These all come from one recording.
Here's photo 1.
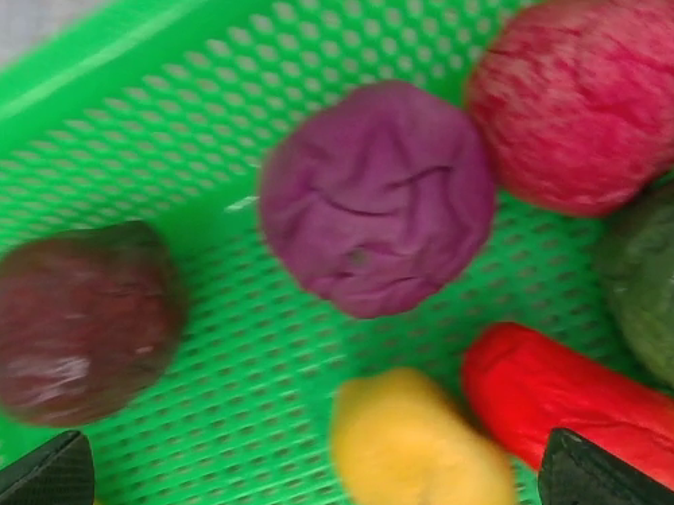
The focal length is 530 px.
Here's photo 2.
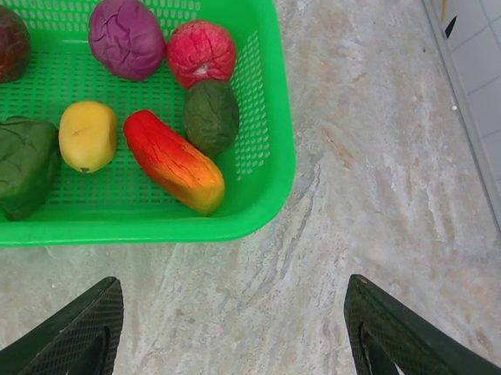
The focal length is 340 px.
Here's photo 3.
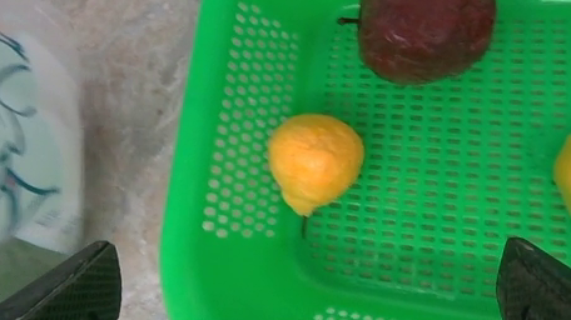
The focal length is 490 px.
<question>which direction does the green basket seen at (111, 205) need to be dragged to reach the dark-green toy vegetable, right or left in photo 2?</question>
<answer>left</answer>
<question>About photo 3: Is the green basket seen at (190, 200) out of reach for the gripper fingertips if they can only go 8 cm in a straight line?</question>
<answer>yes</answer>
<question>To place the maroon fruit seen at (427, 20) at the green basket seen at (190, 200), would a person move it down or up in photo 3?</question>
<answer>down</answer>
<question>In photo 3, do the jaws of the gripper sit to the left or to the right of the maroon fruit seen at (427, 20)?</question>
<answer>left</answer>
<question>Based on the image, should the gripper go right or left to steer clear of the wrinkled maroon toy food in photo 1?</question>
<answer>right</answer>
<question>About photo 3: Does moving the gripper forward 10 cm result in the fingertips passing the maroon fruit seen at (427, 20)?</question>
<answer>no</answer>
